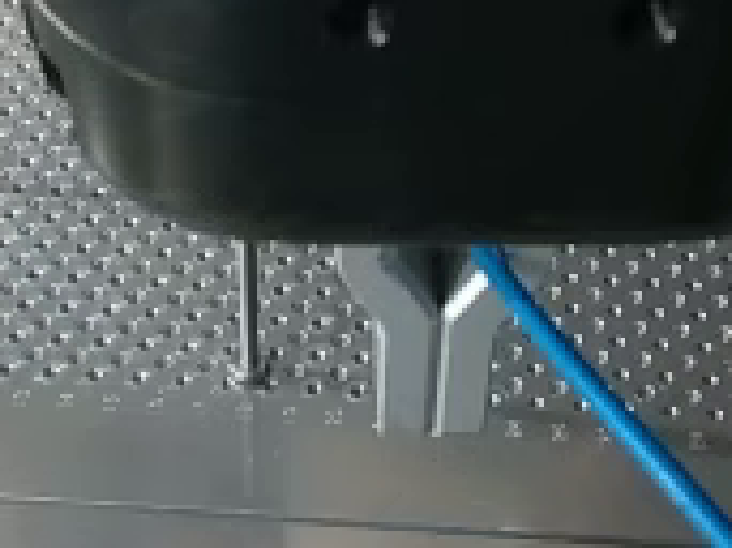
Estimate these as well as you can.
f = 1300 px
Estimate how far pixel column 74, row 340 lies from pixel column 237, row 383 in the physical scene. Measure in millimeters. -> 80 mm.
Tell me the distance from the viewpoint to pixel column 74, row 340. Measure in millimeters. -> 601 mm.
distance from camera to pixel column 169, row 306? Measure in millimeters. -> 619 mm.
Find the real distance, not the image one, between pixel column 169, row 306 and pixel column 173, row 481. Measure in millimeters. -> 103 mm.
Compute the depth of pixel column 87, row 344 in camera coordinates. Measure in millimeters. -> 600 mm.
